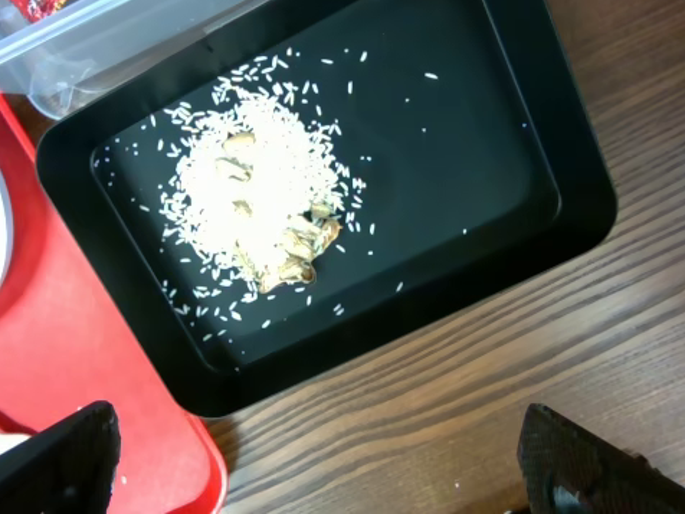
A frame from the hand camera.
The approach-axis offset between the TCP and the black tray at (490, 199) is 0.20 m.
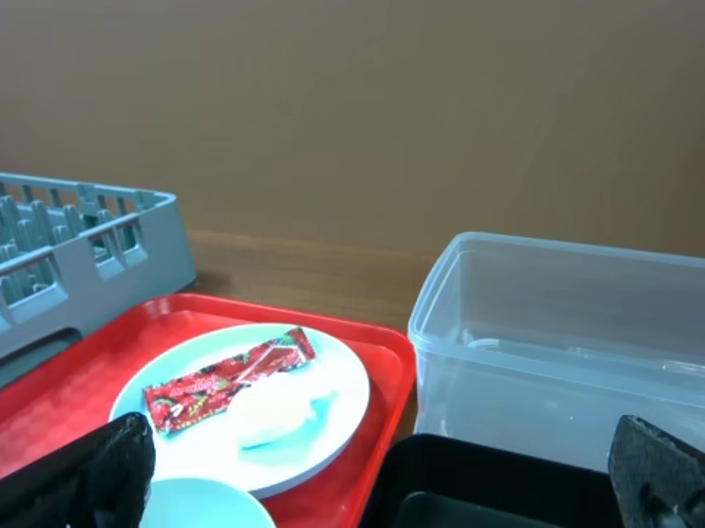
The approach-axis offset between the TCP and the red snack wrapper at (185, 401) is 0.21 m.
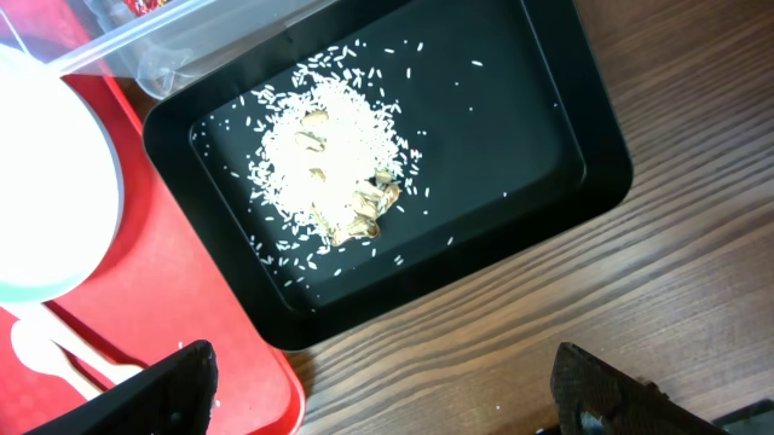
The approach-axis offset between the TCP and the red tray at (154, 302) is 0.18 m.
